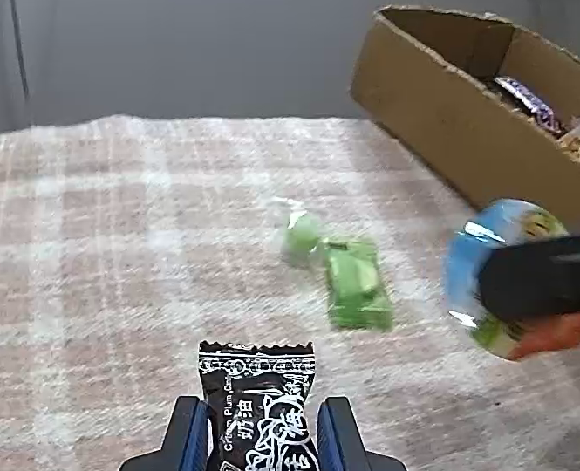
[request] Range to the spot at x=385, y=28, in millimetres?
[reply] 278 mm.
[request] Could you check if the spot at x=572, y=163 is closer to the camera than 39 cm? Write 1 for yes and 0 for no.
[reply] 1
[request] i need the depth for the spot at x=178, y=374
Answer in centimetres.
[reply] 16.2 cm.
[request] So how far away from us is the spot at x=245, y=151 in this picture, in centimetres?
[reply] 26.0 cm.
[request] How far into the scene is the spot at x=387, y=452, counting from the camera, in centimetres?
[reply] 15.6 cm.
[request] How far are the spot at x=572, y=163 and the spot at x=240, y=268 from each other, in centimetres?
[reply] 14.4 cm.
